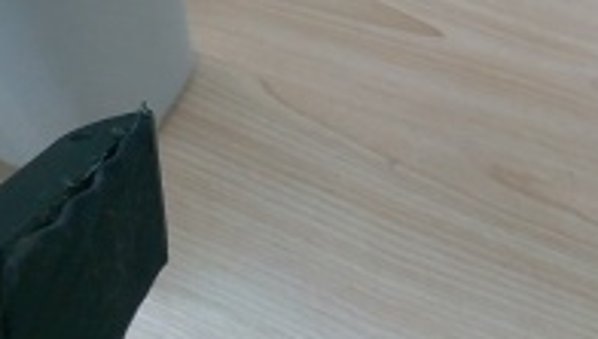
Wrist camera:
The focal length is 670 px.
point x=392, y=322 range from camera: 208mm
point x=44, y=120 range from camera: 191mm
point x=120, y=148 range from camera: 86mm
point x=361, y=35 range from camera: 260mm
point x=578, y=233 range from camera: 221mm
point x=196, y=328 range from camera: 208mm
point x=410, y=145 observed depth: 237mm
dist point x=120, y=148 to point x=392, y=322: 141mm
